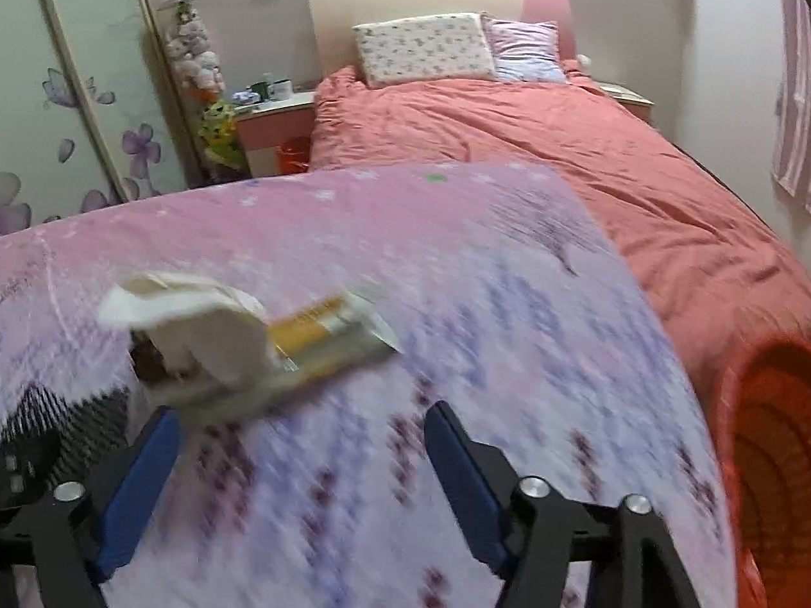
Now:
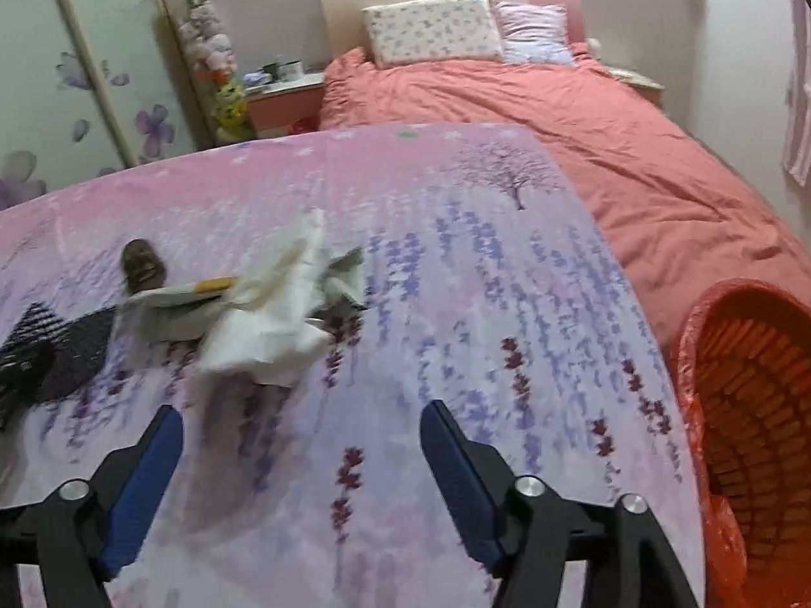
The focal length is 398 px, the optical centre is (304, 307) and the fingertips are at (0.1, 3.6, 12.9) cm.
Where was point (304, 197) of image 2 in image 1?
[334, 255]
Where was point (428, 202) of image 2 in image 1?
[474, 266]
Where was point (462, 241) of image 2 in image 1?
[518, 316]
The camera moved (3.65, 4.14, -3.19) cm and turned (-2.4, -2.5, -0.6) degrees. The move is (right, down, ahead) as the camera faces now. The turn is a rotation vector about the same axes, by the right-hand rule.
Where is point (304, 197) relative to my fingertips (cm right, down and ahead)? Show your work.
Same point in image 1: (334, 255)
Lens distortion: small
Without the rotation = (334, 255) rotated by (2.4, 2.5, 0.6) degrees = (352, 238)
Shift in x = 352 - 304 = 48 px
Pixels from centre = 352 - 304 = 48 px
Depth = (focal length * move right - pixels from centre * move ahead) / shift = (398 * 3.65 - 48 * (-3.19)) / 48 = (1452.7 - (-153.12)) / 48 = 1605.82 / 48 = 33.5 cm
Right of the camera ~ 0.0 cm
Down from the camera ~ -9.5 cm
From the fingertips = (right, down, depth) - fingertips = (0.0, -9.5, 33.5) - (0.1, 3.6, 12.9) = (-0.1, -13.1, 20.6) cm
Between the fingers? no
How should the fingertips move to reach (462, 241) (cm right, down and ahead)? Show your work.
Same point in image 1: (518, 316)
Lens distortion: too large to triangulate
Estimated depth ~ 24.5 cm
Right of the camera ~ 10.4 cm
Down from the camera ~ -4.4 cm
From the fingertips = (right, down, depth) - fingertips = (10.4, -4.4, 24.5) - (0.1, 3.6, 12.9) = (10.3, -8.0, 11.6) cm
Between the fingers? no
